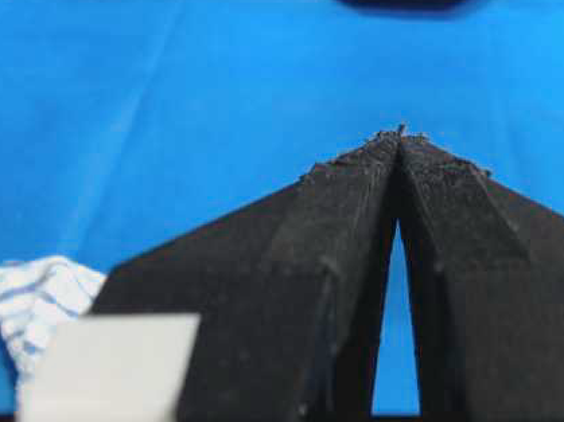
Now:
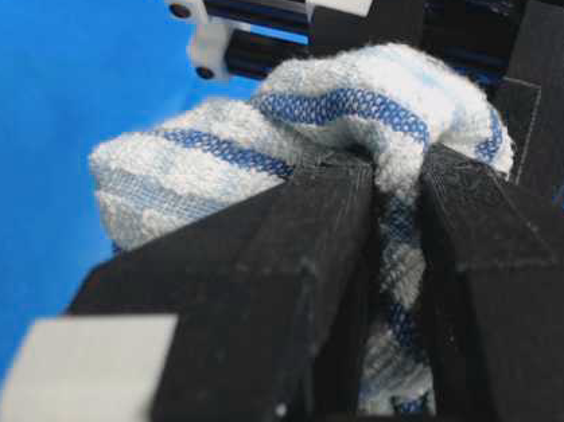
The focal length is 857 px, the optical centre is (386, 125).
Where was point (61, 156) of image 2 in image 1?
[49, 130]
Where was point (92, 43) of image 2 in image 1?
[67, 60]
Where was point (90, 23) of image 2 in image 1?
[65, 48]
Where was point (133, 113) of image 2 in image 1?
[106, 99]
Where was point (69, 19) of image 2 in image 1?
[47, 47]
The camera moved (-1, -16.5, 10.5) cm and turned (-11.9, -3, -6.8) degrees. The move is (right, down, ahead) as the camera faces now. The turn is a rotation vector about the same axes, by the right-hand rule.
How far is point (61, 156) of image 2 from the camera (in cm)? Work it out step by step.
Same point in image 1: (49, 130)
Lens distortion: small
With the camera's turn undone = (49, 130) rotated by (11.9, 3, 6.8) degrees = (104, -86)
Disparity in y = -86 - 156 = -242 px
Pixels from centre = -86 - 125 = -211 px
Depth = (focal length * move down - pixels from centre * move ahead) / disparity = (857 * (-16.5) - (-211) * 10.5) / (-242) = (-14140.5 - (-2215.5)) / (-242) = -11925 / (-242) = 49.3 cm
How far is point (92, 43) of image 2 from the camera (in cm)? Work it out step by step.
Same point in image 1: (67, 60)
Lens distortion: small
With the camera's turn undone = (67, 60) rotated by (11.9, 3, 6.8) degrees = (126, -158)
Disparity in y = -158 - 43 = -201 px
Pixels from centre = -158 - 125 = -283 px
Depth = (focal length * move down - pixels from centre * move ahead) / disparity = (857 * (-16.5) - (-283) * 10.5) / (-201) = (-14140.5 - (-2971.5)) / (-201) = -11169 / (-201) = 55.6 cm
